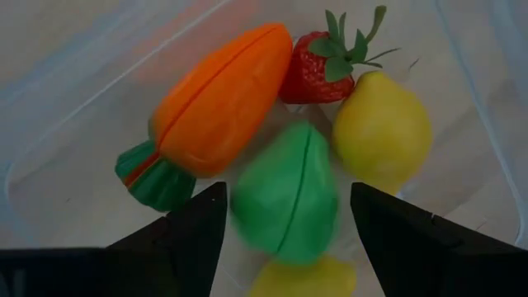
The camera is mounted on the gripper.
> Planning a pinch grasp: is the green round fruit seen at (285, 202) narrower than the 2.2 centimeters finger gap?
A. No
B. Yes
A
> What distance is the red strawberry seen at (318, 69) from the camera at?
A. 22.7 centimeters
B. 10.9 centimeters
B
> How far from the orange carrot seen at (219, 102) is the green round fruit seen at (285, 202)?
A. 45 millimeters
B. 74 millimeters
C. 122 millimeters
A
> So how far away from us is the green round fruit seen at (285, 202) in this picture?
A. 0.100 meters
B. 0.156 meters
A
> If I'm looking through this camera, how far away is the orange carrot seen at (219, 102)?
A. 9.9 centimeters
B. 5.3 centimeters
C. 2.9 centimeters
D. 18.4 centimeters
A
